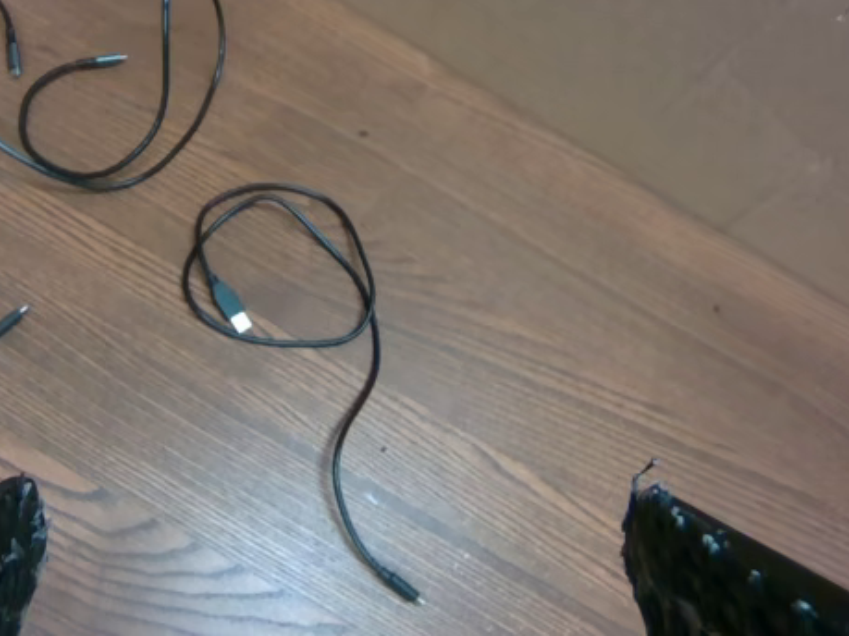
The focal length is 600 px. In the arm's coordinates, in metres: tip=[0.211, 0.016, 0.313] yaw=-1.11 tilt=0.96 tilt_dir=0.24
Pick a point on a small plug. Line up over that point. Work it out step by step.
Small plug: pixel (228, 304)
Spot straight below the gripper: (183, 584)
Offset right in the image ≈ 0.008 m
Offset up in the image ≈ 0.194 m
Image right, in the arm's axes = (cos(yaw), sin(yaw)) = (cos(-1.11), sin(-1.11)) = (0.445, -0.896)
Image up, in the arm's axes = (-sin(yaw), cos(yaw)) = (0.896, 0.445)
Move = offset right × image right + offset up × image up = 0.008 × (0.445, -0.896) + 0.194 × (0.896, 0.445) = (0.177, 0.079) m
Goal = tip + move = (0.211, 0.016) + (0.177, 0.079) = (0.388, 0.095) m
Distance to move = √(0.177² + 0.079²) = 0.194 m
Lined up already (within 0.02 m)? 0.194 ≥ 0.02, so no
